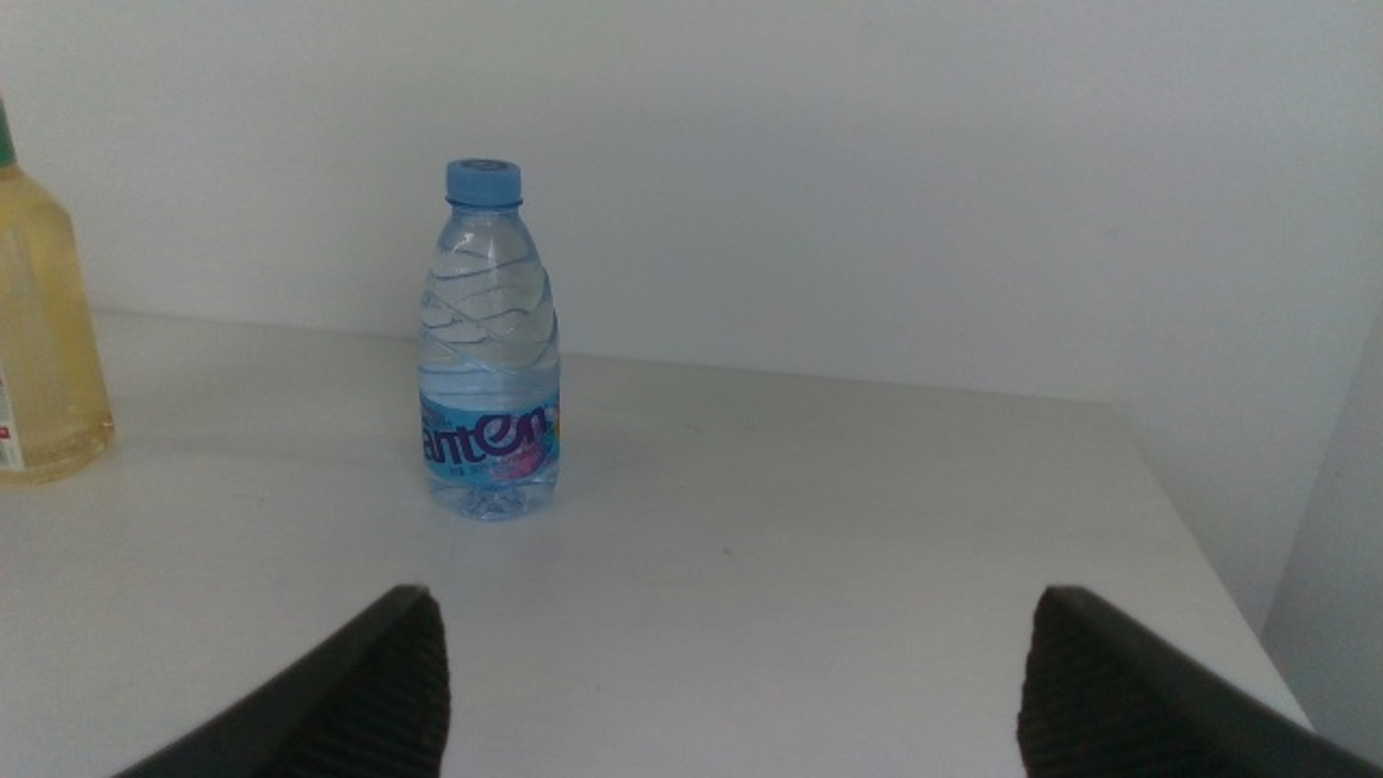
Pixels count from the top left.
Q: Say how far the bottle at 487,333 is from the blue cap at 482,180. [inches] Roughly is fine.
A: 3 in
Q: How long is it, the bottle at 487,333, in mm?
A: 171 mm
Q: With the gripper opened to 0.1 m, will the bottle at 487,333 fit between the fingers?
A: Yes
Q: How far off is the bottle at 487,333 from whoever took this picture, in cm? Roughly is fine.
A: 44 cm
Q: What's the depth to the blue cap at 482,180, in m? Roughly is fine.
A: 0.43 m
